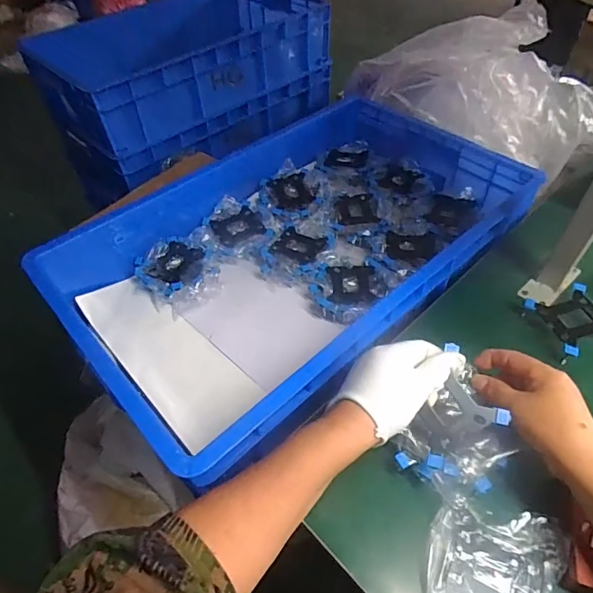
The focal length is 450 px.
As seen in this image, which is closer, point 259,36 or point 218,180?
point 218,180

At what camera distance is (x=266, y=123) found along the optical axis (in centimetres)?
118.7

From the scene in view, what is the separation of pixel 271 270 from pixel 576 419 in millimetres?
428

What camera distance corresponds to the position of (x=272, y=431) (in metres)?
0.46

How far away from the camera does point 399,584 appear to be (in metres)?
0.49

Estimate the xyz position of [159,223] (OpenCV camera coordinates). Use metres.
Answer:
(-0.231, -0.123, 0.757)

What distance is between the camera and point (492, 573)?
38.6 centimetres

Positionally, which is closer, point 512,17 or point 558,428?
point 558,428

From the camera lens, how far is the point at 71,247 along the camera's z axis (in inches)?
24.98

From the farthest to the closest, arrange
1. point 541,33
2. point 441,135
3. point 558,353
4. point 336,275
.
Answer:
point 541,33 → point 441,135 → point 336,275 → point 558,353

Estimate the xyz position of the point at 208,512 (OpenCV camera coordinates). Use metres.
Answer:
(-0.071, 0.175, 0.364)

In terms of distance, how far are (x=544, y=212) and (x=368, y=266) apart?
0.30 meters

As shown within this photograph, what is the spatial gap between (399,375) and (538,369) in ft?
0.44

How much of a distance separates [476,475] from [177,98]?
0.93 meters

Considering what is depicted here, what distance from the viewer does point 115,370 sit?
1.621ft

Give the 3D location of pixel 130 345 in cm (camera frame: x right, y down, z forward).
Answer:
(-22.7, 6.6, 61.2)

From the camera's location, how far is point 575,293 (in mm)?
572

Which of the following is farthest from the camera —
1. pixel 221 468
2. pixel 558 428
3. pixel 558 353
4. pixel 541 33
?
pixel 541 33

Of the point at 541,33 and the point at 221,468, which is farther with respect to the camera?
the point at 541,33

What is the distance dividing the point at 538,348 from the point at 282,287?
35.4 centimetres

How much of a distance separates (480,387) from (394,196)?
404 mm

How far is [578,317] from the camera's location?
1.787 ft

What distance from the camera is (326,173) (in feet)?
2.67
